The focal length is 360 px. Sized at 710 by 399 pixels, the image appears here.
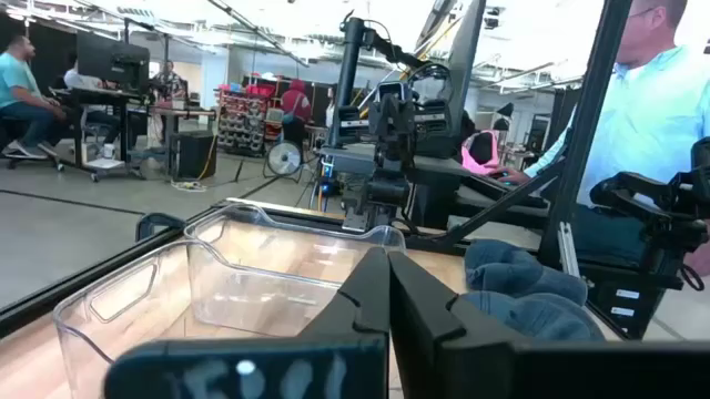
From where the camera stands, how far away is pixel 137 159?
360.6cm

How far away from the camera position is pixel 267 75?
445.9cm

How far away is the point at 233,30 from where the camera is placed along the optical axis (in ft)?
14.11

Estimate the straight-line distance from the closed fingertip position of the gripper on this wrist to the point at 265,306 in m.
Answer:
0.32

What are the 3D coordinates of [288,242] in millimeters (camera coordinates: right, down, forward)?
(-115, 68, 602)

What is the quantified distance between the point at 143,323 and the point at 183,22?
4.93 m

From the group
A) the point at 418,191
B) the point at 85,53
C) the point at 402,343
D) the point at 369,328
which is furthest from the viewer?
the point at 85,53

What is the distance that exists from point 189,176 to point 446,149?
10.141 ft

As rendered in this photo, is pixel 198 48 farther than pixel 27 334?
Yes

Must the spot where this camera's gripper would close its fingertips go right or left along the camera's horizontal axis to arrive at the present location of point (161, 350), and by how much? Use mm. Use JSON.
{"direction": "left", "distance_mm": 30}

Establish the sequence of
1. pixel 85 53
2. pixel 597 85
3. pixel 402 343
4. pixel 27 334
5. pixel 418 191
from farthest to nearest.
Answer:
pixel 85 53 → pixel 418 191 → pixel 597 85 → pixel 27 334 → pixel 402 343

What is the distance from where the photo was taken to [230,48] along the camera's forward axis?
4371 mm

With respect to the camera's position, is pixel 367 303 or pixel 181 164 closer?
pixel 367 303

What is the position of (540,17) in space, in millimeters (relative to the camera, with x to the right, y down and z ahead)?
(2002, -2024, 3893)

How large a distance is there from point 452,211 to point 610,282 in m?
0.41

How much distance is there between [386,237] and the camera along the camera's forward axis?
0.61 m

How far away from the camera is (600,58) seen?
613 millimetres

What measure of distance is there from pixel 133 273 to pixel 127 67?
165.71 inches

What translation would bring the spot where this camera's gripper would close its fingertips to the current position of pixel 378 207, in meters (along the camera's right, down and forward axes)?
(0.034, -0.007, 0.645)

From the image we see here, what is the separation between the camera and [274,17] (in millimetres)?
4225

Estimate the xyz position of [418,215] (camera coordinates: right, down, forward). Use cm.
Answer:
(17.4, 3.9, 103.2)

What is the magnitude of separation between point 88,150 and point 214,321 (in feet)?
13.46

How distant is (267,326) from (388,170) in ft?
1.37

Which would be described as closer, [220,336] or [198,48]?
[220,336]

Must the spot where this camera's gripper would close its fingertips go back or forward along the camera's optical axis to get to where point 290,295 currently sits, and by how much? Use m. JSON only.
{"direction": "forward", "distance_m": 0.291}

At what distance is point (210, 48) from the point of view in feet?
14.32

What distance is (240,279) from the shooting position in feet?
1.28
